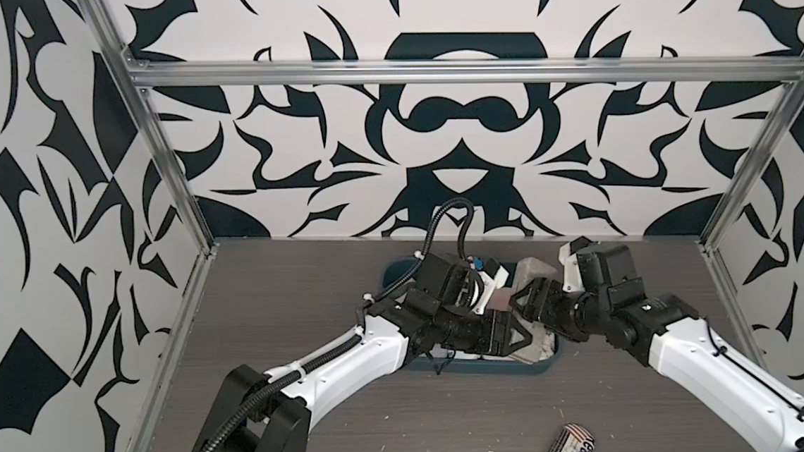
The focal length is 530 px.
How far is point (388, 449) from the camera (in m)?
0.925
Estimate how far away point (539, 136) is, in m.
1.077
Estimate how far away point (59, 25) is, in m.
0.797
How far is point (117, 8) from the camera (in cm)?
87.2
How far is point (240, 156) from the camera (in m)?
1.093
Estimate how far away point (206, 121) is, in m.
1.031
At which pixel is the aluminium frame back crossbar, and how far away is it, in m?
(137, 70), 0.929 m
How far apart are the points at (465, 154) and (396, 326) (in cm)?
57.9
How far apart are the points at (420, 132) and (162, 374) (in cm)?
70.4
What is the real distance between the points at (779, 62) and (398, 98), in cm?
69.1
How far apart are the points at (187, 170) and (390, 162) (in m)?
0.428
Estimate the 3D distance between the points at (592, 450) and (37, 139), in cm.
96.6
